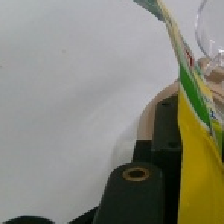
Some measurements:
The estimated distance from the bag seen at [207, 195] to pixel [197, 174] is 6 mm.
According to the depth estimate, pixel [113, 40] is 321 mm from the camera.
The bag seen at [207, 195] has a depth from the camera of 78 mm.
